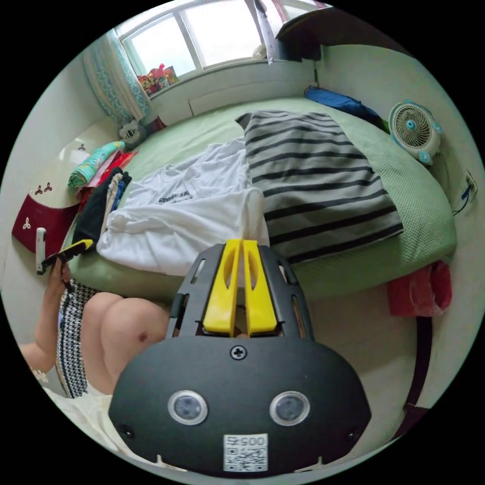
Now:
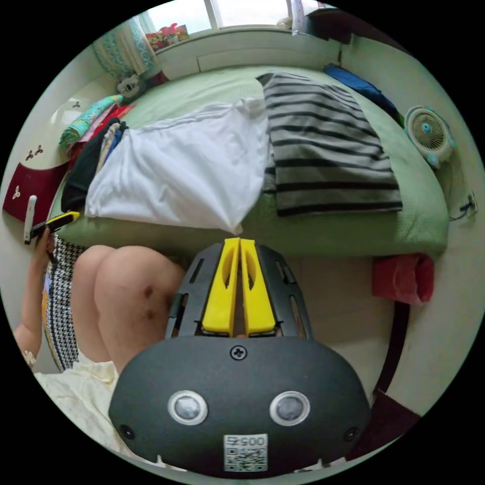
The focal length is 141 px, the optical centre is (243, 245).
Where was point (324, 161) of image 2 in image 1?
[309, 206]
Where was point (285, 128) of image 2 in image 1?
[265, 177]
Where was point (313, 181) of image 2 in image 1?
[300, 229]
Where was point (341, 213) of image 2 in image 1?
[336, 254]
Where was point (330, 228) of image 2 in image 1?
[326, 272]
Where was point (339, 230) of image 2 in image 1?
[336, 272]
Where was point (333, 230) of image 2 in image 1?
[329, 273]
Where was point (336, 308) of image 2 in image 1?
[353, 338]
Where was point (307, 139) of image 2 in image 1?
[289, 184]
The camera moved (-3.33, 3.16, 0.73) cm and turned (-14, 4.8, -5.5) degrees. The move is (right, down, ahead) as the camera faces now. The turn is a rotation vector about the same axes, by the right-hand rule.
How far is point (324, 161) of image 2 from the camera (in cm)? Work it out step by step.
In image 1: (309, 206)
Lens distortion: too large to triangulate
Estimated depth ≈ 16.7 cm
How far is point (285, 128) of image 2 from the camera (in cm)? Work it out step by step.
In image 1: (265, 177)
Lens distortion: too large to triangulate
Estimated depth ≈ 17.5 cm
